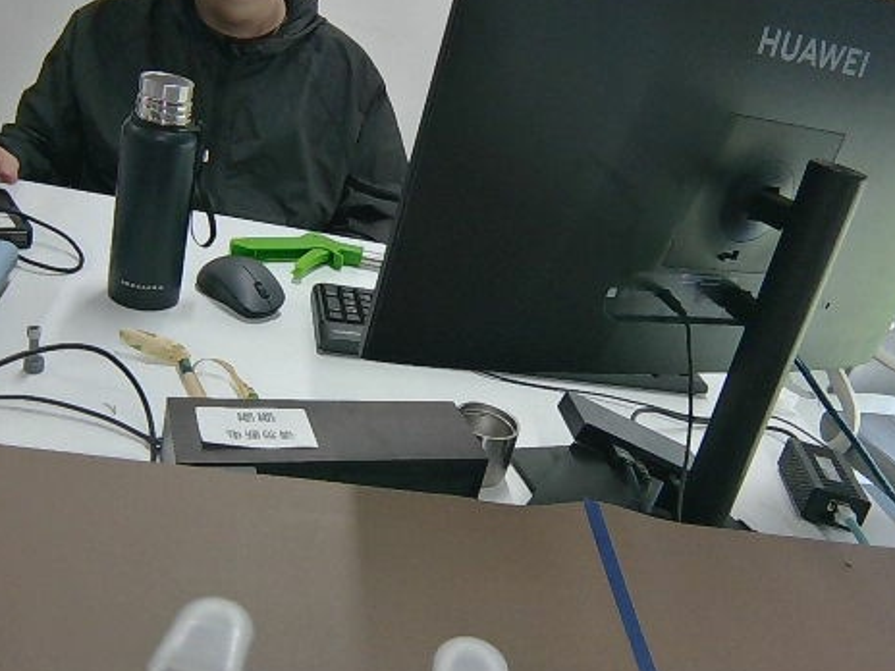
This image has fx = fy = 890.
Prompt: Someone ordered these by distance from the lens, farthest first: the big black monitor at (639, 76), then the mouse at (236, 282). Is that wrong or correct?
Response: wrong

Prompt: Would sliding the dark flask at (159, 134) leftward in the image start closing the horizontal gap to the big black monitor at (639, 76)?
Response: no

Prompt: If a second camera were placed far out along the first camera's view direction, facing back at it, which object would it see as more distant, the big black monitor at (639, 76) or the mouse at (236, 282)?
Response: the big black monitor

Prompt: Starting at the big black monitor at (639, 76) in the picture, which direction, left or right, leads horizontally to the dark flask at (159, 134)?
Response: left

Prompt: Should the operator aim the camera further left or right to push the mouse at (236, 282) out of the frame sooner?
Response: right

